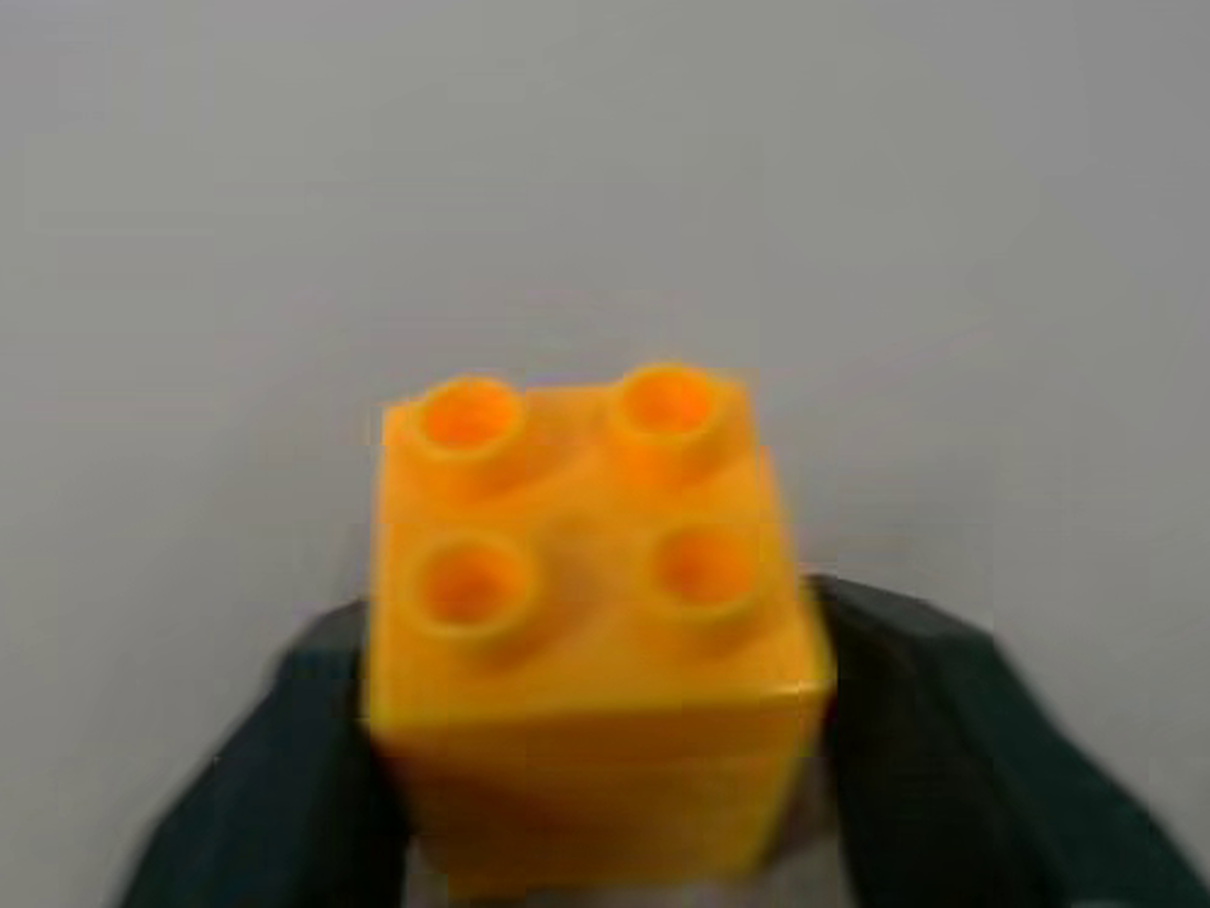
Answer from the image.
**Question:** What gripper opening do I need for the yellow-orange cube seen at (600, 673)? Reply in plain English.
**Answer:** Best guess: 3 centimetres.

